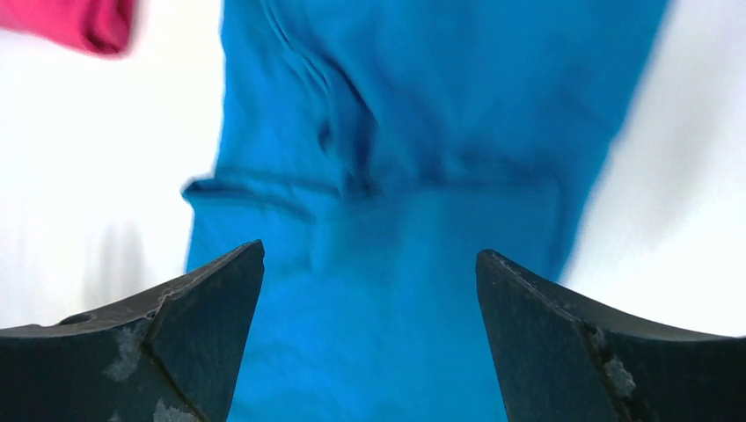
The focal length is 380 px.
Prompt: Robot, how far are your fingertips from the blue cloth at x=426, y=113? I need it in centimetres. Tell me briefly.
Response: 8.4 cm away.

